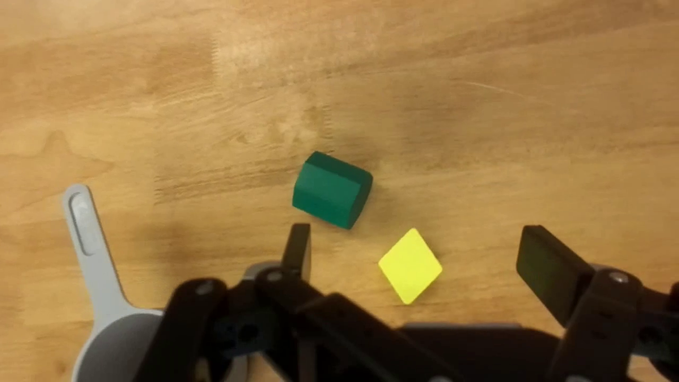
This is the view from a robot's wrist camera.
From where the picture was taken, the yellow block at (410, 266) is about 21.3 centimeters away.
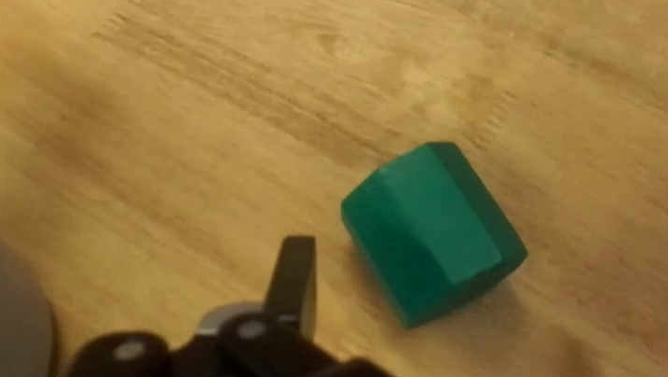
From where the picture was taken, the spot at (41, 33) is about 24.1 centimeters away.
